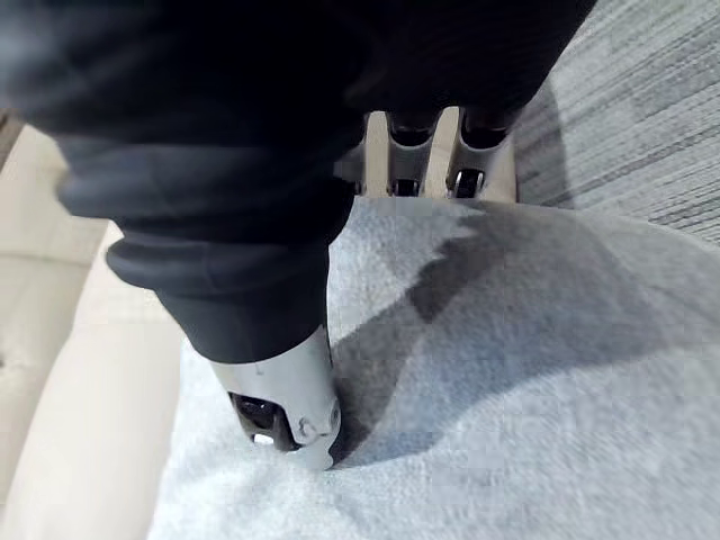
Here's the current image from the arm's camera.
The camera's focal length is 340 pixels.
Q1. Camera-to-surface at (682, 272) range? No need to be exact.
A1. 0.14 metres.

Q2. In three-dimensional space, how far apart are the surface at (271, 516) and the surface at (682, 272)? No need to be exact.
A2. 0.18 metres.

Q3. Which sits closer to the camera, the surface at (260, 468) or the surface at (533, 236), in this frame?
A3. The surface at (260, 468).

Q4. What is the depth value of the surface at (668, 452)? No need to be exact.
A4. 0.10 metres.

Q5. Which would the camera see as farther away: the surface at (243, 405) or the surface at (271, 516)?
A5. The surface at (271, 516).

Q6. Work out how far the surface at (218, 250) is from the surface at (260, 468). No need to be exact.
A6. 0.09 metres.

